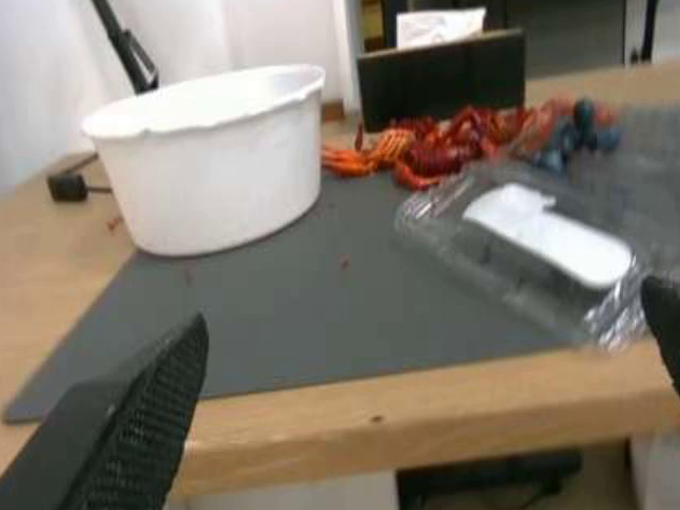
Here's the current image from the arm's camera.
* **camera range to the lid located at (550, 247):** 12.5 inches
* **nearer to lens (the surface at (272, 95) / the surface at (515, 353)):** The surface at (515, 353)
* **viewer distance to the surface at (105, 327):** 15.3 inches
